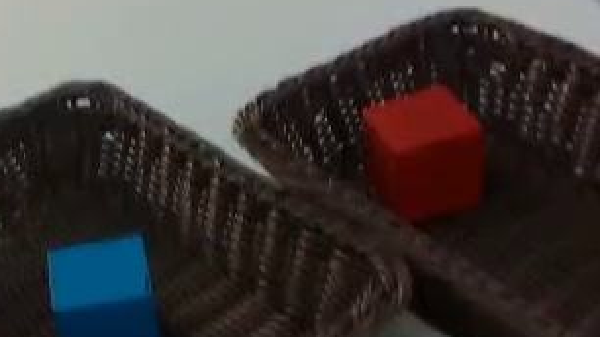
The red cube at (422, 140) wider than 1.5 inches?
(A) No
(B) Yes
(B) Yes
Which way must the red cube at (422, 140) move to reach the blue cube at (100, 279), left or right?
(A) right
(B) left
(B) left
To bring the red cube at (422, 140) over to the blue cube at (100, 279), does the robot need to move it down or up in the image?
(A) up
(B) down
(B) down
